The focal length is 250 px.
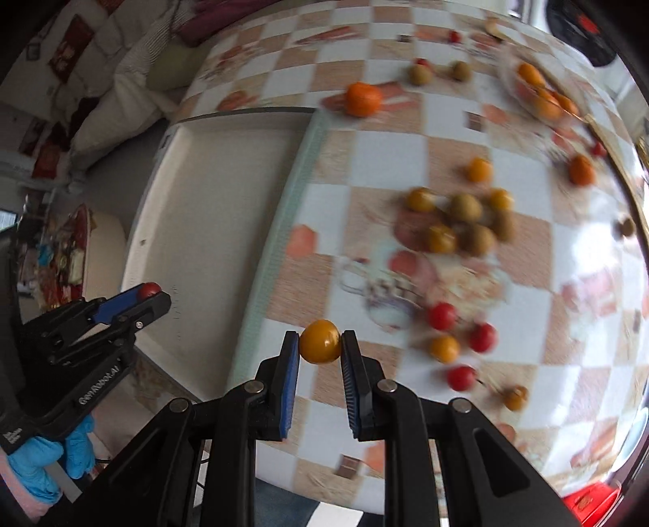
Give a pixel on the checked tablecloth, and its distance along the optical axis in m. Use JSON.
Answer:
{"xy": [523, 259], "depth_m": 0.155}

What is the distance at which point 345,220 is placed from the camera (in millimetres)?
204

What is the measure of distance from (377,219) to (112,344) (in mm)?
213

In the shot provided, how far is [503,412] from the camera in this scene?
14.4 centimetres

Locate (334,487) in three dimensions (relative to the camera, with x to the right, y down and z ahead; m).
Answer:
(0.015, 0.199, 0.173)

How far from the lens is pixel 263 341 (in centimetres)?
21.4

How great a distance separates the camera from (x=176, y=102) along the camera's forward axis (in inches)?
29.69

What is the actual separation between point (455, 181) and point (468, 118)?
82 mm

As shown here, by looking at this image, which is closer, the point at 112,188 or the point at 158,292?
the point at 158,292

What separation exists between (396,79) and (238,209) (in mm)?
228

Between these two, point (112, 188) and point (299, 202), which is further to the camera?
point (112, 188)

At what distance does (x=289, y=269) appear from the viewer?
21.4 cm

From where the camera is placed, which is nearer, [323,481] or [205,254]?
[323,481]

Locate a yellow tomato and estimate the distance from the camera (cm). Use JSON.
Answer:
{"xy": [320, 340], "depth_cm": 10.4}

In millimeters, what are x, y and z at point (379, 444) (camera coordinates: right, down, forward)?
(51, 142, 172)

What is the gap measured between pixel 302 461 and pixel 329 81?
0.40 meters

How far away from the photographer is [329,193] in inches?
8.30

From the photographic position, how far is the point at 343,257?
0.660 feet

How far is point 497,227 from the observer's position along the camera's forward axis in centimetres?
15.6
